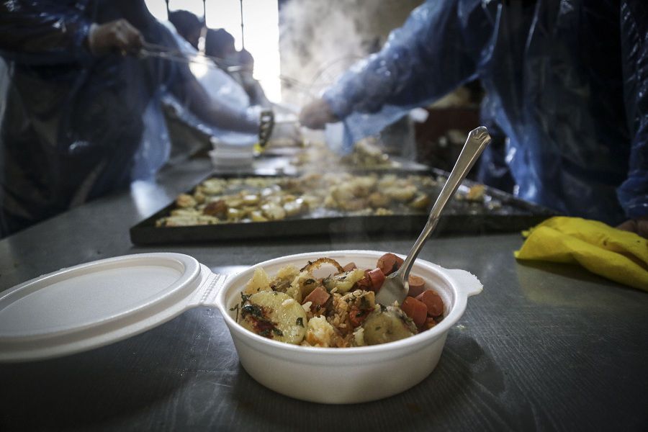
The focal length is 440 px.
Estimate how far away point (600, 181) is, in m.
0.656
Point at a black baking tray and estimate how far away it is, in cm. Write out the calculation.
Position in the image: (352, 223)
Edges: (130, 232), (554, 212)
Apparent size = √((554 - 130)² + (232 - 212)²) = 424 px
Actual size ≈ 53.5 cm
Distance = focal length · actual size / apparent size = 440 · 53.5 / 424 = 55.5 cm
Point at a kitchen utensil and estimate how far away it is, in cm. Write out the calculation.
Position in the image: (448, 191)
Edges: (384, 303), (484, 127)
Apparent size = √((484 - 384)² + (303 - 127)²) = 202 px
Actual size ≈ 14.6 cm
Distance = focal length · actual size / apparent size = 440 · 14.6 / 202 = 31.8 cm
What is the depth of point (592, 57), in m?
0.615
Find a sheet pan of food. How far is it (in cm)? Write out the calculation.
Position in the image: (329, 207)
Edges: (130, 230), (554, 213)
Apparent size = √((554 - 130)² + (230 - 213)²) = 424 px
Actual size ≈ 62.8 cm
Distance = focal length · actual size / apparent size = 440 · 62.8 / 424 = 65.2 cm
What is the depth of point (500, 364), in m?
0.310
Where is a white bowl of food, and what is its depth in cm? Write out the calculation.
Position in the image: (351, 361)
Edges: (238, 354), (480, 291)
Apparent size = √((480 - 238)² + (354 - 291)²) = 250 px
Actual size ≈ 14.9 cm
Distance = focal length · actual size / apparent size = 440 · 14.9 / 250 = 26.2 cm
